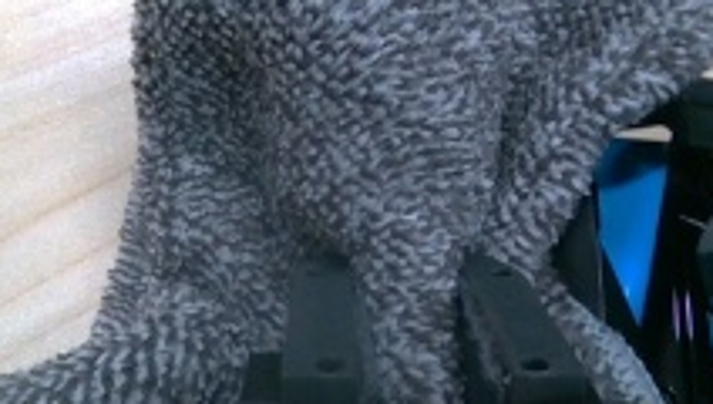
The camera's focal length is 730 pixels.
the bunched grey terry cloth at (411, 82) camera distance (inches)	3
the surface at (596, 294) z-depth (inches)	4
depth reading for the surface at (1, 334) (inches)	5
distance from the surface at (650, 99) to the surface at (596, 294) (inches)	1
farther from lens, the surface at (681, 351) or the surface at (327, 277)	surface at (681, 351)
line length the surface at (1, 334) to the bunched grey terry cloth at (411, 82) (inches)	3
the surface at (650, 99) distance to camera (inches)	4
